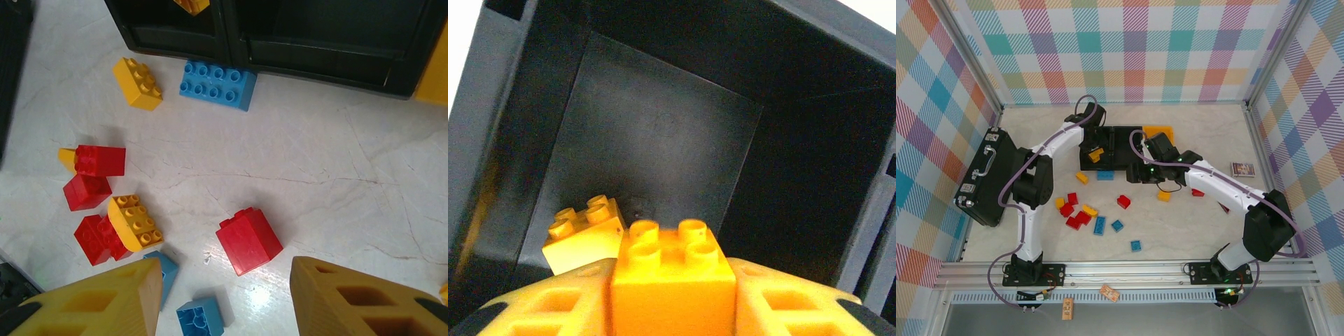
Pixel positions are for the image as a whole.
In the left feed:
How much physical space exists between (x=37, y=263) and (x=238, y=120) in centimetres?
37.9

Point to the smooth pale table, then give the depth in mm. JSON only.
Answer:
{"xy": [336, 160], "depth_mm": 206}

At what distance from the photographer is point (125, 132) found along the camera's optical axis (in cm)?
31.5

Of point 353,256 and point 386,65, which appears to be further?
point 353,256

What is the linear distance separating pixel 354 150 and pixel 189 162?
0.148m

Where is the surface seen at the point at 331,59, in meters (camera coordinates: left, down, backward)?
(-0.068, -0.067, -0.168)

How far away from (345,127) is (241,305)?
175mm

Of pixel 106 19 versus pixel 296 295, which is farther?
pixel 106 19

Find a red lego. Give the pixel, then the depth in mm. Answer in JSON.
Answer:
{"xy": [248, 239], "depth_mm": 206}

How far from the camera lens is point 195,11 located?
0.255m

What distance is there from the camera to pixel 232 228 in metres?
0.213

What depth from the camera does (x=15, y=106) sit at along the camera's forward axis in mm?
434

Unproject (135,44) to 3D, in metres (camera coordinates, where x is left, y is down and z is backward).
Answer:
(0.080, -0.116, -0.255)

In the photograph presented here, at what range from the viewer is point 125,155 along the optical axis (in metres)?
0.314

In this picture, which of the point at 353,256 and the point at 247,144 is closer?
the point at 353,256

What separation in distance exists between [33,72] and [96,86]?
0.498 feet

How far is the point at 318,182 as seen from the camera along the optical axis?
212 mm

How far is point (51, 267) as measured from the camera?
1.277ft

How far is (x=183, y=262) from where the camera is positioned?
0.903 feet
